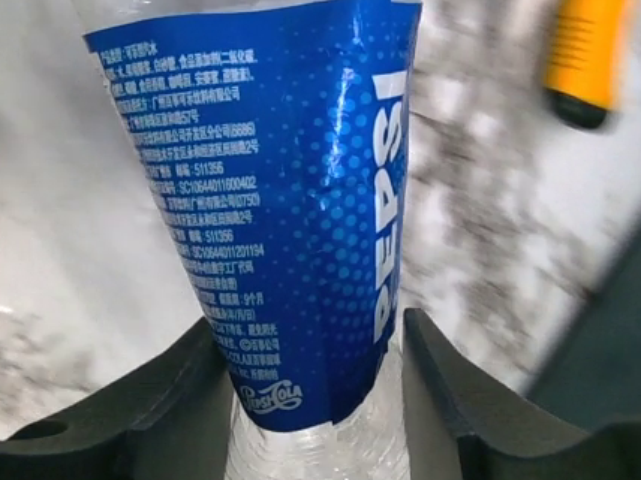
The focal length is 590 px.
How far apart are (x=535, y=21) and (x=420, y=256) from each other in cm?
10.8

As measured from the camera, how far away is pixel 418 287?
266 millimetres

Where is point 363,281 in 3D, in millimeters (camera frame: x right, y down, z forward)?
(8, 8, 109)

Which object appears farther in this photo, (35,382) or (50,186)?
(35,382)

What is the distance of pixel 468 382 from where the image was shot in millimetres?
94

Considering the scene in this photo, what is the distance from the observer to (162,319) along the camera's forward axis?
0.690 ft

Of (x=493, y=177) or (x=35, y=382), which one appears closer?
(x=35, y=382)

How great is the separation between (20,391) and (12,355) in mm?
14

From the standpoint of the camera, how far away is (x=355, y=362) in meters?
0.116

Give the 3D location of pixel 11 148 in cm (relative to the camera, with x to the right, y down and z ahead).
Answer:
(-8.6, -2.5, 16.6)

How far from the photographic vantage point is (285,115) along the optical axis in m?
0.091

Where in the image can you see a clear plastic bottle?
[283,178]

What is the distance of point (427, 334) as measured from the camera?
12.0 cm

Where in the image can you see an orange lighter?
[599, 0]

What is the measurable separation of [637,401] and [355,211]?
255 mm

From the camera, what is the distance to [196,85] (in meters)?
0.088

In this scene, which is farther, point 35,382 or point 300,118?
point 35,382

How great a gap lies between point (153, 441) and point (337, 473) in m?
0.062

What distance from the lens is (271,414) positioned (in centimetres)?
11.7
